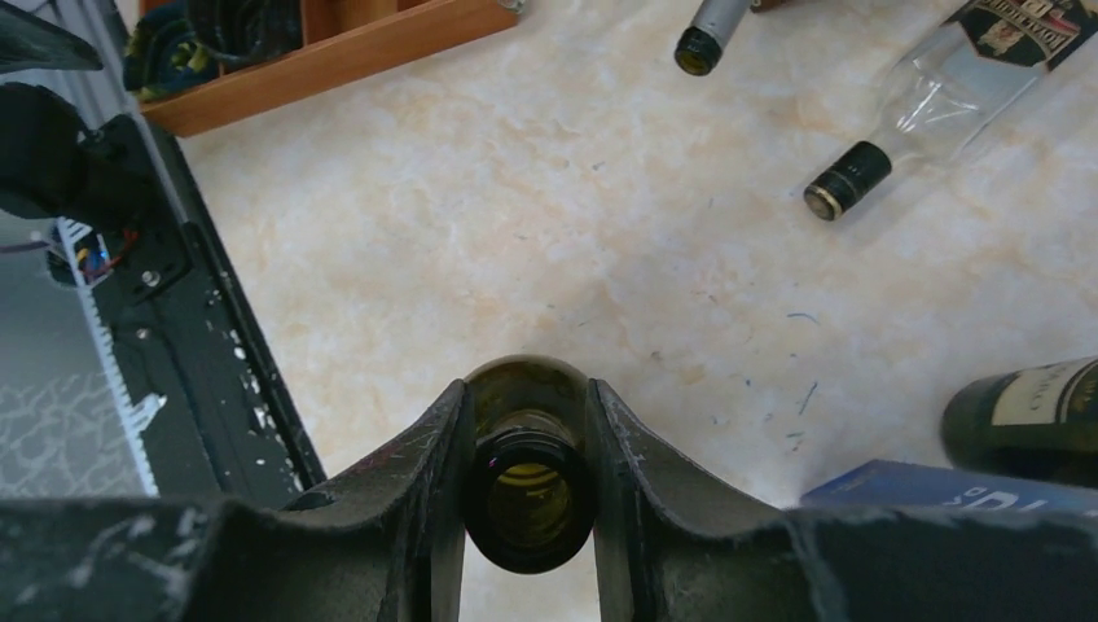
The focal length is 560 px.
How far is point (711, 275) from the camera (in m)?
0.401
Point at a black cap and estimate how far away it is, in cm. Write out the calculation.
Pixel: (859, 171)
Endpoints: (834, 165), (862, 197)
Span in pixels = √((862 − 834)² + (197 − 165)²) = 43 px
Real span ≈ 2.7 cm
Depth = focal length × real span / span in pixels = 560 × 2.7 / 43 = 35.2 cm
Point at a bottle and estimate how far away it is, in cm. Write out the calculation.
Pixel: (1004, 39)
Endpoints: (907, 55), (976, 134)
Span in pixels = √((976 − 907)² + (134 − 55)²) = 105 px
Real span ≈ 6.3 cm
Depth = focal length × real span / span in pixels = 560 × 6.3 / 105 = 33.6 cm
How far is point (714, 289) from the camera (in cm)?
39.9
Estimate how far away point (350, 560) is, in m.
0.045
